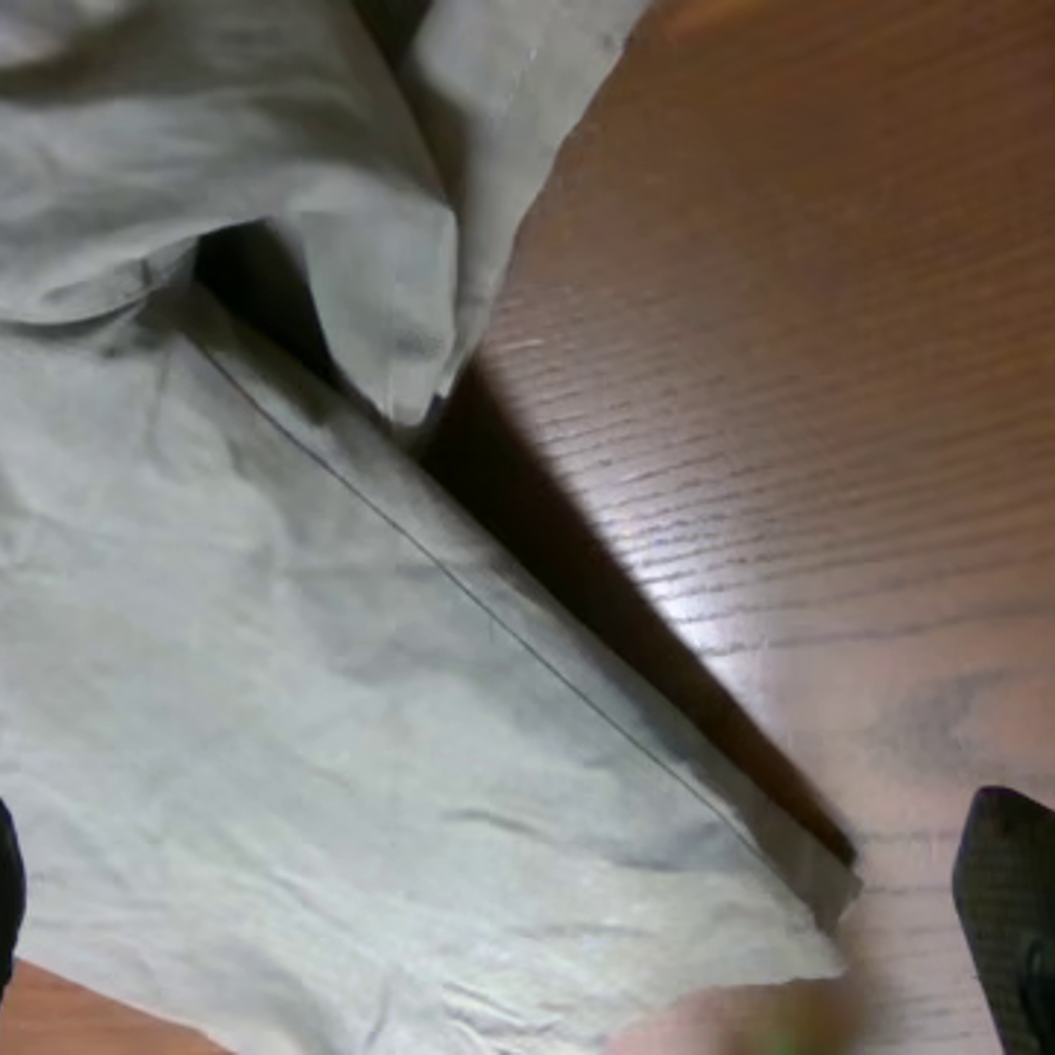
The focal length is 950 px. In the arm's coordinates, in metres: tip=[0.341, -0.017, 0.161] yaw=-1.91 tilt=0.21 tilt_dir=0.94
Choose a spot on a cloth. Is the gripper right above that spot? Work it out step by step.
Cloth: pixel (68, 572)
Spot straight below the gripper: (612, 423)
Error right in the picture ~ -0.155 m
Error up in the picture ~ -0.048 m
Picture right, in the arm's axes = (cos(yaw), sin(yaw)) = (cos(-1.91), sin(-1.91)) = (-0.333, -0.943)
Picture up, in the arm's axes = (-sin(yaw), cos(yaw)) = (0.943, -0.333)
Move = error right * picture right + error up * picture up = -0.155 * (-0.333, -0.943) + (-0.048) * (0.943, -0.333) = (0.006, 0.162) m
Target = tip + move = (0.341, -0.017) + (0.006, 0.162) = (0.347, 0.145) m
Distance to move = sqrt(0.006**2 + 0.162**2) = 0.162 m
Lined up (within 0.02 m)? 0.162 >= 0.02, so no
